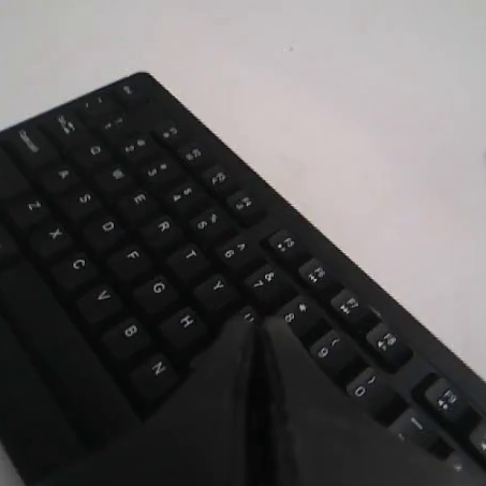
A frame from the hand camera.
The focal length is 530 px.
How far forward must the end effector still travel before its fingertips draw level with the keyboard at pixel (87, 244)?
4.2 in.

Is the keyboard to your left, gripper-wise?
Yep.

